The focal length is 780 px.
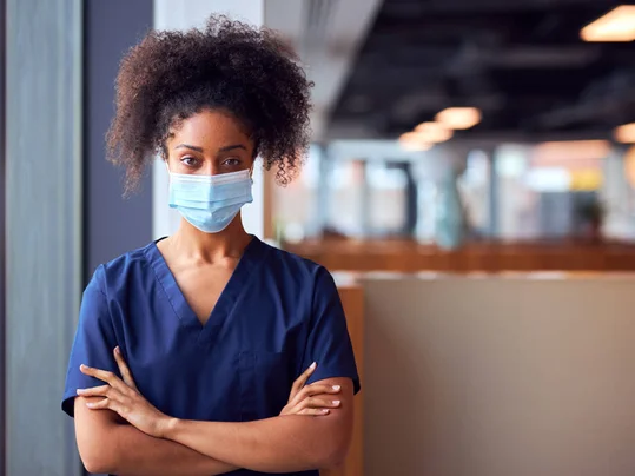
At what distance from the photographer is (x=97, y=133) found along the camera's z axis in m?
1.99

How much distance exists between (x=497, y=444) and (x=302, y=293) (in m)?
1.48

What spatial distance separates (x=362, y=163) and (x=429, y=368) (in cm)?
1319

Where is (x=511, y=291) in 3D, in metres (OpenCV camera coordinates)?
(0.65, 0.18, 2.59)

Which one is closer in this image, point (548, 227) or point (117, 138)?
point (117, 138)

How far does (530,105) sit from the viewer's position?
1033 centimetres

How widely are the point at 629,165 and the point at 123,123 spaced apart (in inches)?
451

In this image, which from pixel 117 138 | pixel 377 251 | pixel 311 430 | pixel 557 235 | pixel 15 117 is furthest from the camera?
pixel 557 235

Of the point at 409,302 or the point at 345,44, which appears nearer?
the point at 409,302

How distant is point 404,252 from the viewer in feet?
17.4

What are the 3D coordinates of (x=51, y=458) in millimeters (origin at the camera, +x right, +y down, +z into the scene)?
(-671, 557, 1952)

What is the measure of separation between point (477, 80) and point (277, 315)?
24.8 ft

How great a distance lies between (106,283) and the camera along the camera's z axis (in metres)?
1.34

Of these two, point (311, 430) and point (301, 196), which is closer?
point (311, 430)

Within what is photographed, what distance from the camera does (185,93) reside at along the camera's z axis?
1.33 metres

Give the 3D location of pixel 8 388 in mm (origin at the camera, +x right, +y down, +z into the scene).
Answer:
(-769, 374, 1929)

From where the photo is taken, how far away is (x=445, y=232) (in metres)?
5.60

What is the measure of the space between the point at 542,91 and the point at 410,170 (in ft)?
21.5

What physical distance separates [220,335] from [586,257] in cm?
457

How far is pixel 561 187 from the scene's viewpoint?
1562 centimetres

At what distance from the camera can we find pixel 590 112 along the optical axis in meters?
10.3

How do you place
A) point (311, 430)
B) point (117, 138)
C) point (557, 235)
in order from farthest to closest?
point (557, 235)
point (117, 138)
point (311, 430)

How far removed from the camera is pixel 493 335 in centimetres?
258
